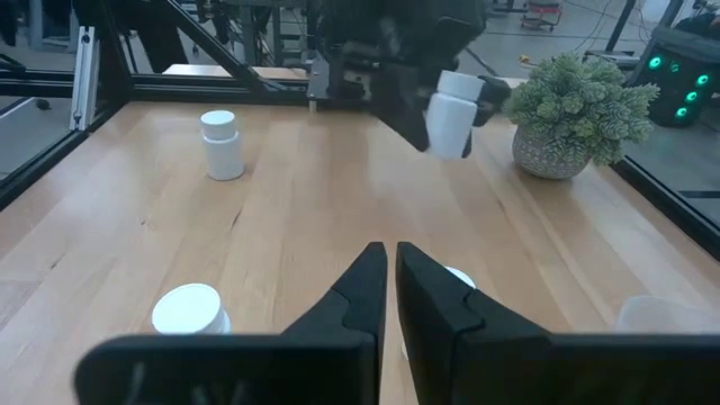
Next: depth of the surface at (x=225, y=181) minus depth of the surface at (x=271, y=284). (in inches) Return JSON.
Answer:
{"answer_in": 4.5}
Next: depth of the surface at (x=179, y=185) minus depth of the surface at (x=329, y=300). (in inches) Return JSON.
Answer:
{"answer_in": 13.4}
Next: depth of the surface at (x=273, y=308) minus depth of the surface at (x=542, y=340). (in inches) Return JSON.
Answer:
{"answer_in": 9.6}
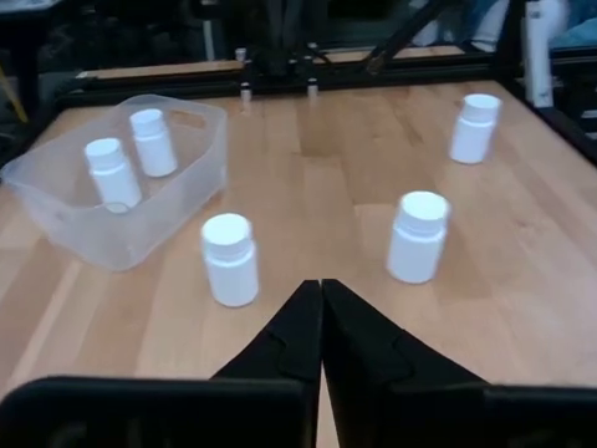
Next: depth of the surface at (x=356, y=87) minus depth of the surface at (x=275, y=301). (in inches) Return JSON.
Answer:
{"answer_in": 13.0}
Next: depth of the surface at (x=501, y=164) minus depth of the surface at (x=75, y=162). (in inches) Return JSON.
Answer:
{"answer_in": 2.7}
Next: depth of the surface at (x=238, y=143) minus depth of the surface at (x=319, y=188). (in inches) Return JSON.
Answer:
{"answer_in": 3.3}
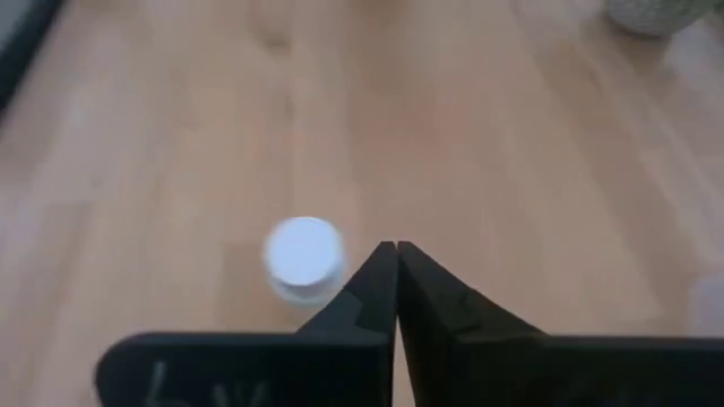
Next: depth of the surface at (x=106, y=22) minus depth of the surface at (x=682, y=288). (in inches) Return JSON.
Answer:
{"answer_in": 4.6}
